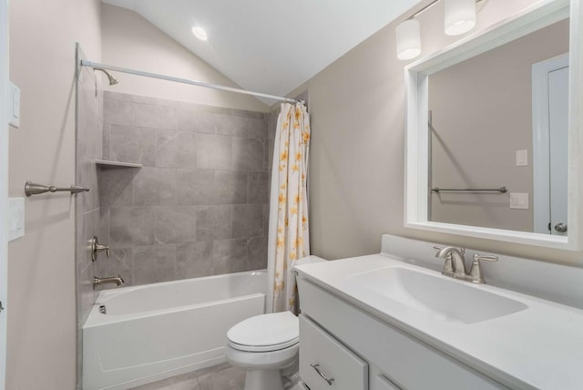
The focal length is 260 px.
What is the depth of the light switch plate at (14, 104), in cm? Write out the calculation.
Endpoints: (14, 84), (14, 127)
True span ≈ 13.2 cm
Span in pixels = 127 - 84 = 43 px
Depth = focal length * true span / span in pixels = 260 * 13.2 / 43 = 79.8 cm
